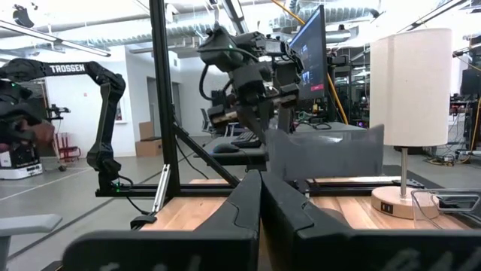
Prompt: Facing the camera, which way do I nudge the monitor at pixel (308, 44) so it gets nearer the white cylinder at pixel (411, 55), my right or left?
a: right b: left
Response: b

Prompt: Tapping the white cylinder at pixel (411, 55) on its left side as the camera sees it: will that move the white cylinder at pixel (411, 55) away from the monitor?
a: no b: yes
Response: b

